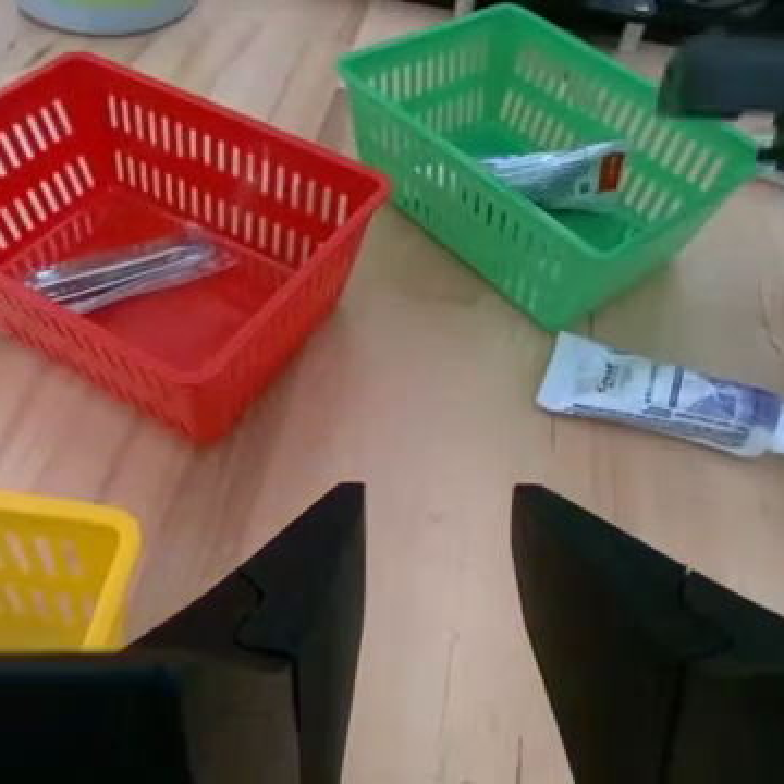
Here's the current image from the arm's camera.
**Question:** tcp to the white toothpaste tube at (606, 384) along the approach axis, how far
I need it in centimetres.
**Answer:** Close to 15.1 centimetres.

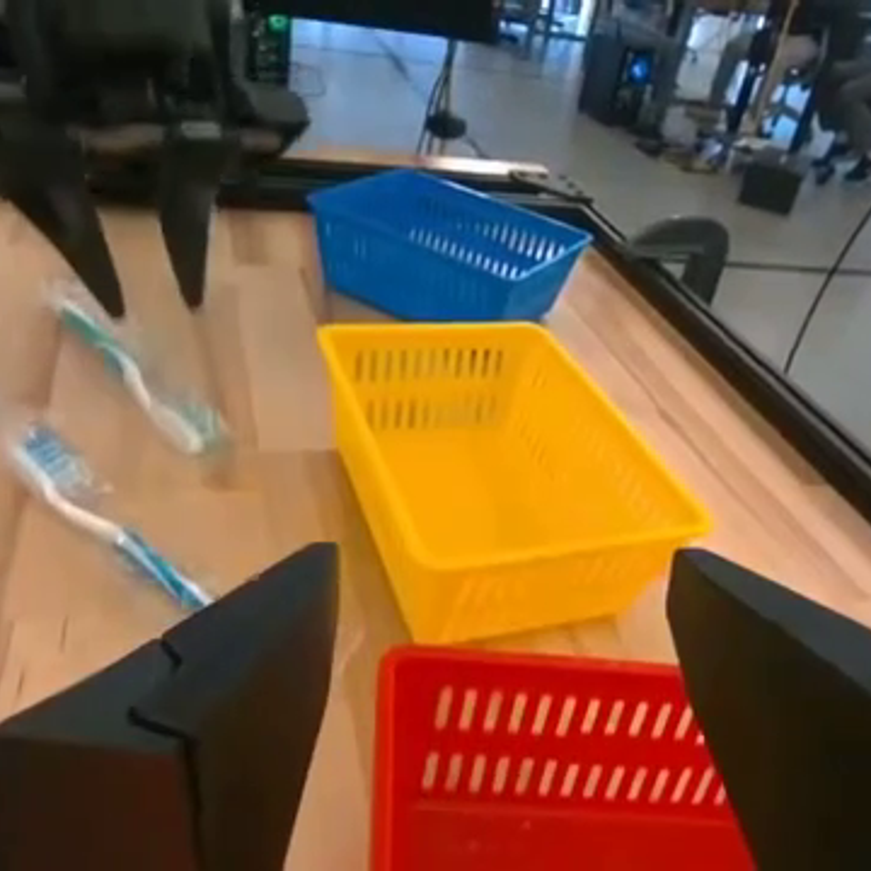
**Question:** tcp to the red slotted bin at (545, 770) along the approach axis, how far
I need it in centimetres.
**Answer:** Close to 8.4 centimetres.

